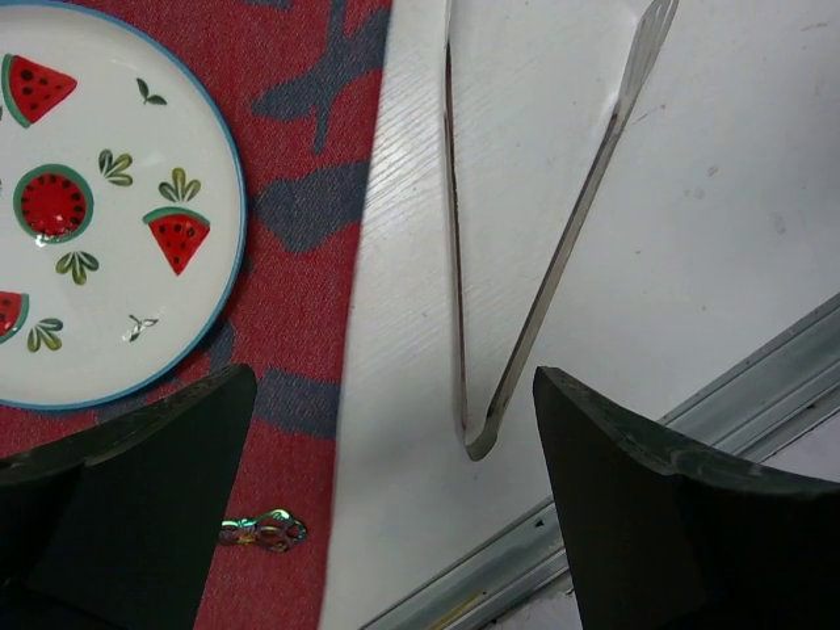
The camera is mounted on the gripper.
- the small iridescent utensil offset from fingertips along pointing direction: 0.4 in
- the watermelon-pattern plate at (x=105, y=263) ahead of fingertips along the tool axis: 4.5 in
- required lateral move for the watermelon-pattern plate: left
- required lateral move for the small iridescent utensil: left
